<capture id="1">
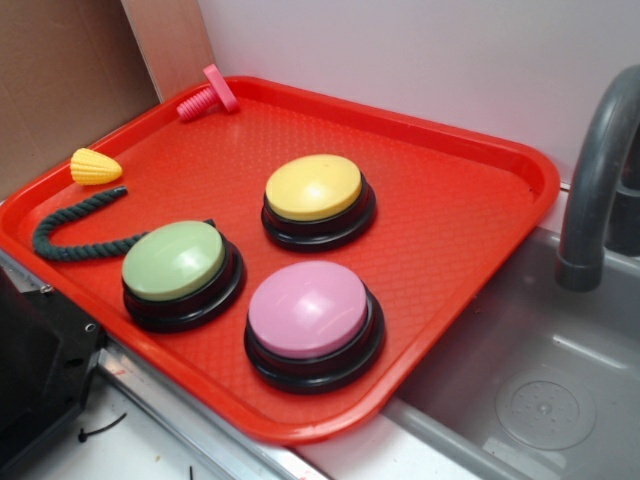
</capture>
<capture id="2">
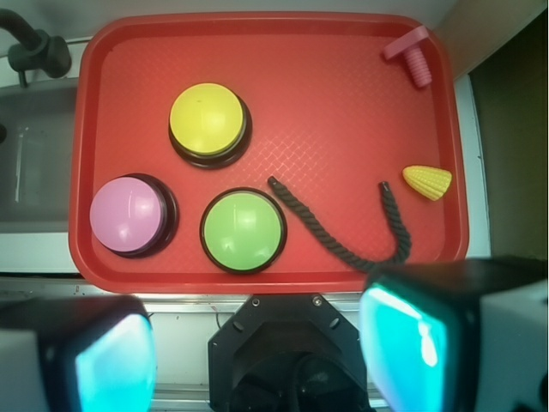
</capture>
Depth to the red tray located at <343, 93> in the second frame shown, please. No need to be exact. 306 mm or so.
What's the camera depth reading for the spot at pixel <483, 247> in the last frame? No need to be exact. That's 296 mm.
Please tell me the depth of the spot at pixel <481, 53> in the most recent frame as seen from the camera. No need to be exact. It's about 260 mm away.
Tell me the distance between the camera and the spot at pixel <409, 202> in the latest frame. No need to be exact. It's 296 mm away.
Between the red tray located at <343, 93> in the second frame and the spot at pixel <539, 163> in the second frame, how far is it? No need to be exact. Straight line: 202 mm.
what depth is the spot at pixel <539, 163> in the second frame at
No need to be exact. That's 236 mm.
